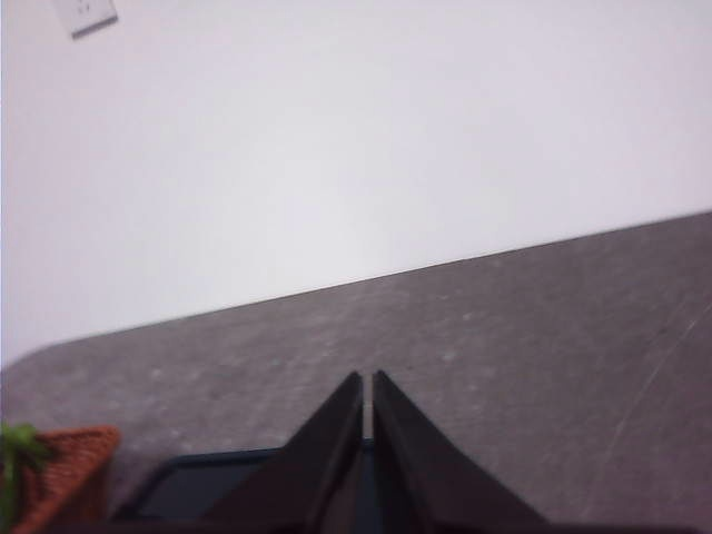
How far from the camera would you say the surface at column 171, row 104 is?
30.6 inches

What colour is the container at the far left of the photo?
It is reddish-orange.

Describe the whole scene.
A dark, mottled surface stretches back to a plain pale wall. At the lower left there is a reddish-orange container with something green by it, next to a dark tray-like object. The dark gripper fingers reach in from the bottom of the view.

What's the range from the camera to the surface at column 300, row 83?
28.4 inches

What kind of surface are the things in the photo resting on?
A dark grey, mottled surface

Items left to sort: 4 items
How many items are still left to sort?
4 items

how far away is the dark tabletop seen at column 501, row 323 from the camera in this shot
21.0 inches

